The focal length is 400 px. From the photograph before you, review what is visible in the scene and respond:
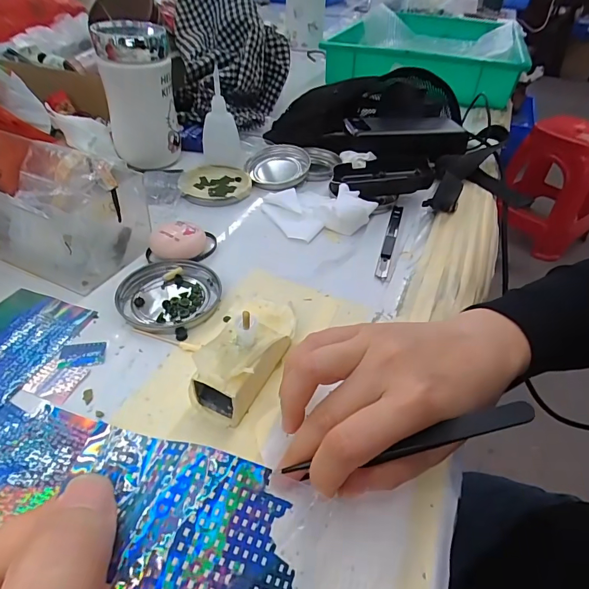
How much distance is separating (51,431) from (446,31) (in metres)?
1.25

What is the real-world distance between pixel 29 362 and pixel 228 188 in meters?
0.28

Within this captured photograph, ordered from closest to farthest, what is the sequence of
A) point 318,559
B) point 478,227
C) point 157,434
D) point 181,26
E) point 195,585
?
point 195,585 → point 318,559 → point 157,434 → point 478,227 → point 181,26

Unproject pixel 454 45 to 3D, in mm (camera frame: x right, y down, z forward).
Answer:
(424, -658, 1071)

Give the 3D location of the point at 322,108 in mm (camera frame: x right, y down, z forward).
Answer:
(41, -266, 580)

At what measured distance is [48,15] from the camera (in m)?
0.64

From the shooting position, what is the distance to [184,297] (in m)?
0.32

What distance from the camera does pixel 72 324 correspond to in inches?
11.91

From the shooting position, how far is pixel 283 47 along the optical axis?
0.60m

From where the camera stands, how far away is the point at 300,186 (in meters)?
0.48

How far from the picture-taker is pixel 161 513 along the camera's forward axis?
0.11 meters

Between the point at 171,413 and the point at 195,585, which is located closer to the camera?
the point at 195,585

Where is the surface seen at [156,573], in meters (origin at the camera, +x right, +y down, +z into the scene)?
(-0.036, 0.072, 0.104)

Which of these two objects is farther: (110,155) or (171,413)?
(110,155)

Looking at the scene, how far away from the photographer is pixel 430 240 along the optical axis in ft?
1.32

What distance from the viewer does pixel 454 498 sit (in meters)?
0.23

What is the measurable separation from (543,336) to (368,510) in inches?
8.12

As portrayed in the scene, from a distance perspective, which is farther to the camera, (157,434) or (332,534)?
(157,434)

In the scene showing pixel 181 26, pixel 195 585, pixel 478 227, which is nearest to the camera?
pixel 195 585

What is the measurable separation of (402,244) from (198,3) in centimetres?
49.9

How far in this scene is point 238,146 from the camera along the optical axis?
508 mm

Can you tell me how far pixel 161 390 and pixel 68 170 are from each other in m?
0.22

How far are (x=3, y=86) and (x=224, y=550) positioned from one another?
0.47 m
